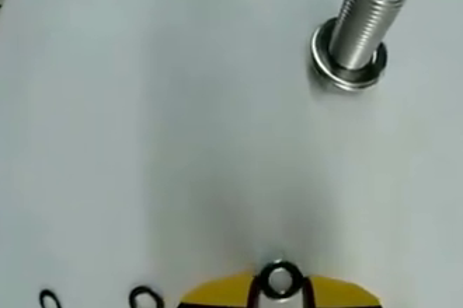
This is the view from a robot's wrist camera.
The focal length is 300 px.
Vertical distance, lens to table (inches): 5.2
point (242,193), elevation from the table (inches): 0.0
